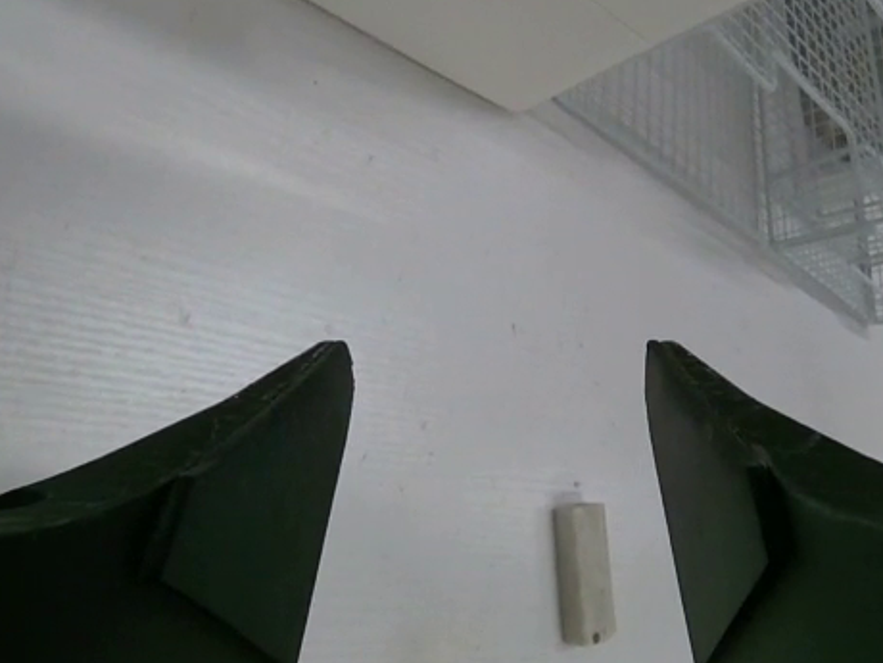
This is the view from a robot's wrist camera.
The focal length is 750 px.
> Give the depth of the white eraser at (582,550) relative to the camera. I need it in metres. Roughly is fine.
It's about 0.31 metres away.
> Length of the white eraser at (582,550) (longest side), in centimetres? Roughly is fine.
Around 6 centimetres, longest side.
